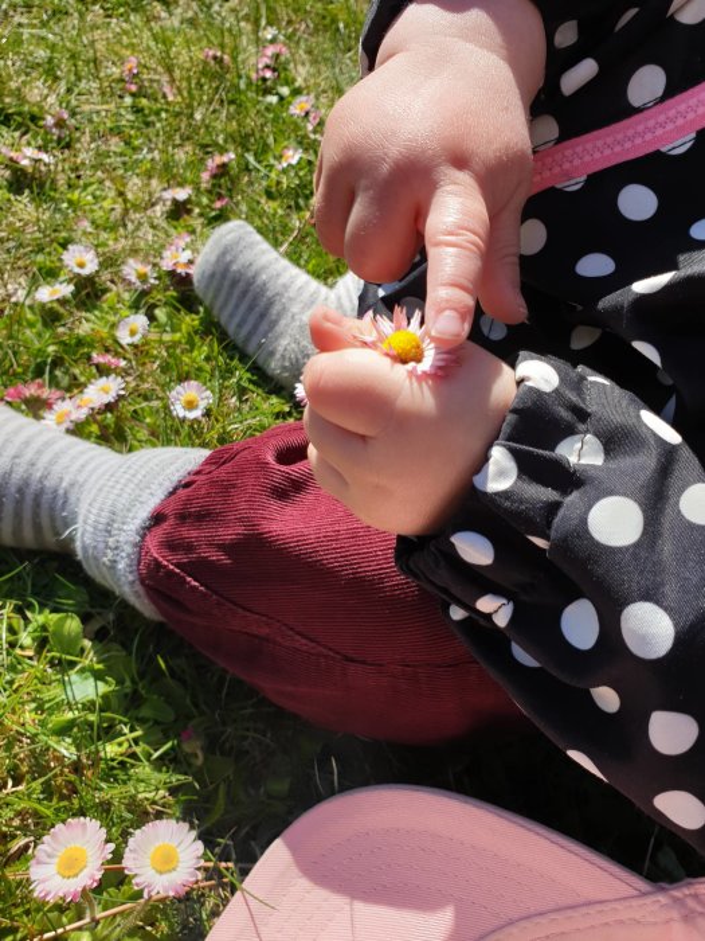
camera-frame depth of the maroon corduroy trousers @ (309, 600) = 47.3 centimetres
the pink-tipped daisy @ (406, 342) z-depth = 40.9 centimetres
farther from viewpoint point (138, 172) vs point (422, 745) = point (138, 172)
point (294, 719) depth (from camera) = 52.7 centimetres
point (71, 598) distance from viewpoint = 54.5 centimetres
